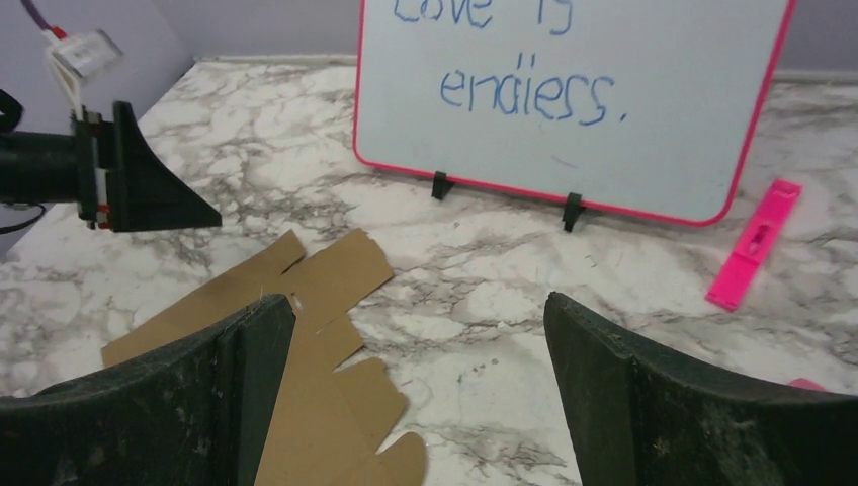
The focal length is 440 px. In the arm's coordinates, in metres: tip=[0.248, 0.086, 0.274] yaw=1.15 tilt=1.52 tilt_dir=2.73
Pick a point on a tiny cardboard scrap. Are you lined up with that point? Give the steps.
Tiny cardboard scrap: pixel (341, 407)
Going straight down, the gripper lands at: (489, 460)
Offset right in the image ≈ -0.132 m
Offset up in the image ≈ 0.050 m
Image right, in the arm's axes = (cos(yaw), sin(yaw)) = (cos(1.15), sin(1.15)) = (0.408, 0.913)
Image up, in the arm's axes = (-sin(yaw), cos(yaw)) = (-0.913, 0.408)
Move = offset right × image right + offset up × image up = -0.132 × (0.408, 0.913) + 0.050 × (-0.913, 0.408) = (-0.100, -0.100) m
New position = tip + move = (0.248, 0.086) + (-0.100, -0.100) = (0.148, -0.014) m
Distance to move = √((-0.100)² + (-0.100)²) = 0.141 m
Lined up (within 0.02 m)? 0.141 ≥ 0.02, so no
